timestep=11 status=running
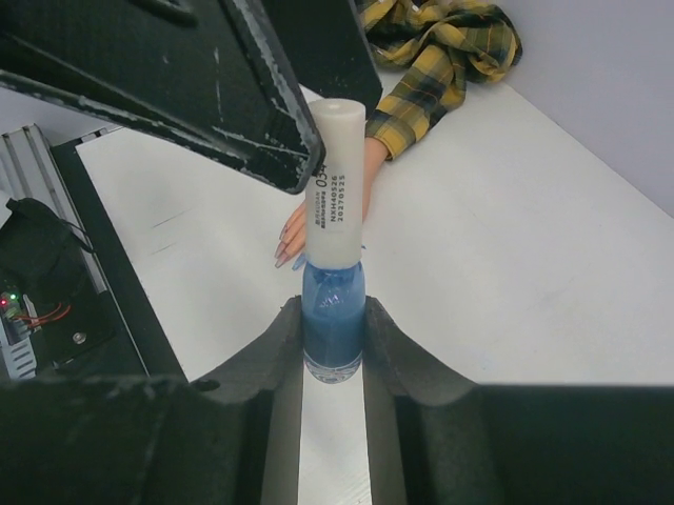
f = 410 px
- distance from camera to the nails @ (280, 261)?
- 54.8 cm
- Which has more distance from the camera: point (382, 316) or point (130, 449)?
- Point (382, 316)
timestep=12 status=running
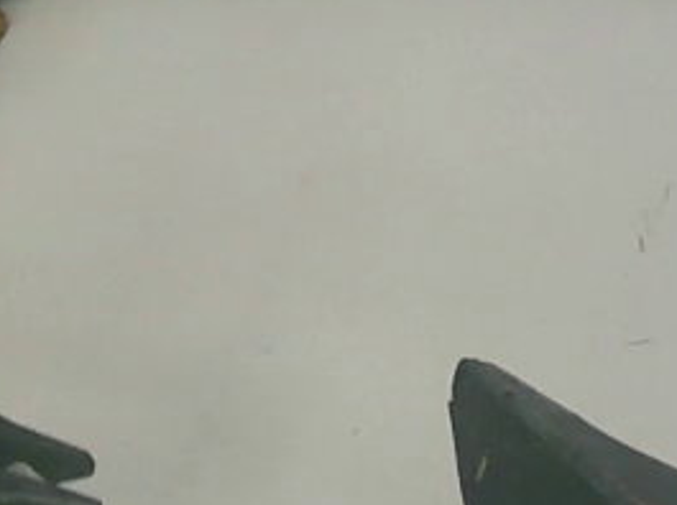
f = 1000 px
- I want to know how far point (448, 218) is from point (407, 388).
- 12.6 cm
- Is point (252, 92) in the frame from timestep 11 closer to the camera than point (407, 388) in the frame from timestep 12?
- Yes
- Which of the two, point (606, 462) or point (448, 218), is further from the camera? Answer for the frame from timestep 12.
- Point (448, 218)
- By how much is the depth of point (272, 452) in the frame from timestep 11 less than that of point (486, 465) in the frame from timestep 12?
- 6.5 cm
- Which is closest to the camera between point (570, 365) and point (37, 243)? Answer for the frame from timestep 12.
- Point (570, 365)
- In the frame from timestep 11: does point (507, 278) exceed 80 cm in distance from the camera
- No
